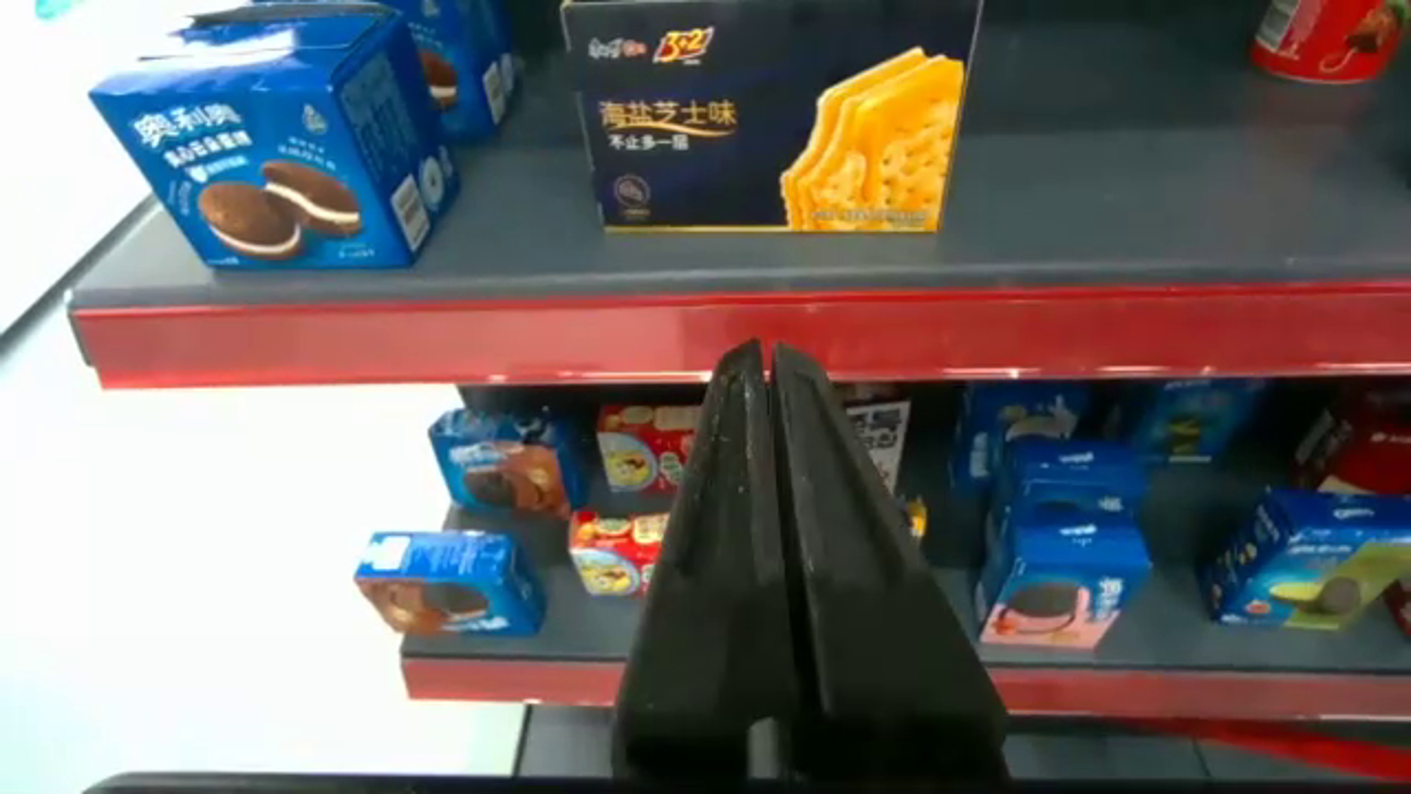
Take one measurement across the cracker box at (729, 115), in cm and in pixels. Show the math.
Real size ~ 12.0 cm
Edge pixels: (583, 115), (957, 115)
Size in pixels = 957 - 583 = 374 px
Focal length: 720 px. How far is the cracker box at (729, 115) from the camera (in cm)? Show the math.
Distance from the camera = focal length * real size / size in pixels = 720 * 12.0 / 374 = 23.1 cm
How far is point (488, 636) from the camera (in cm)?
61.1
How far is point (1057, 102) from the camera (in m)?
0.380
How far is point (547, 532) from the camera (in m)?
0.680
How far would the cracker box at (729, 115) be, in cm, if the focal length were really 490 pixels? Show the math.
Distance from the camera = focal length * real size / size in pixels = 490 * 12.0 / 374 = 15.7 cm
